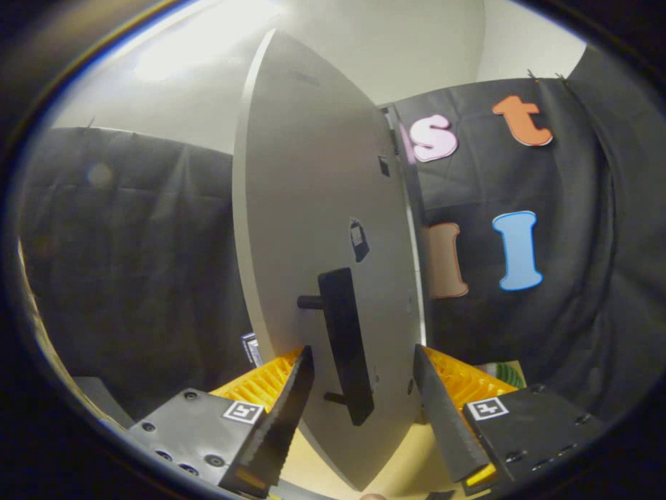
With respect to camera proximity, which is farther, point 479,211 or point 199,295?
point 199,295

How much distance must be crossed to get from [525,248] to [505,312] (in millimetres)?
277

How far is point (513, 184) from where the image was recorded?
23.58 inches

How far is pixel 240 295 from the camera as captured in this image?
3.718 feet

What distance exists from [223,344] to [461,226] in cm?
121.6

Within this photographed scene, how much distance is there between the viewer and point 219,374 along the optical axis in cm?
94.6

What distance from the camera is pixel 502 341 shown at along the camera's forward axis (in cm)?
65.8

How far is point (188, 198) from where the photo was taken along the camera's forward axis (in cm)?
96.1

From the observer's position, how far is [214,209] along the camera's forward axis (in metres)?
1.086

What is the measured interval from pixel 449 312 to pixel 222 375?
113.4cm

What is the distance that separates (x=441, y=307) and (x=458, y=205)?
44.1 cm

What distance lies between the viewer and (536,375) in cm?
55.5

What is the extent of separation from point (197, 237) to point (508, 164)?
133.5cm

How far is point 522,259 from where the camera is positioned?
606 millimetres

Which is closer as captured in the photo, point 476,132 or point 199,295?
point 476,132

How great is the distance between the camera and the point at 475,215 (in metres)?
0.696

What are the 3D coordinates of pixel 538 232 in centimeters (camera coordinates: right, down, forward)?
(67.2, -7.6, 56.4)

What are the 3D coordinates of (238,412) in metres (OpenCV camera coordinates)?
(-0.040, 0.070, 0.065)

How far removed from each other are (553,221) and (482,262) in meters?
0.318

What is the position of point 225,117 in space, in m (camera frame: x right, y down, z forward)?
(-0.705, -0.929, 1.124)
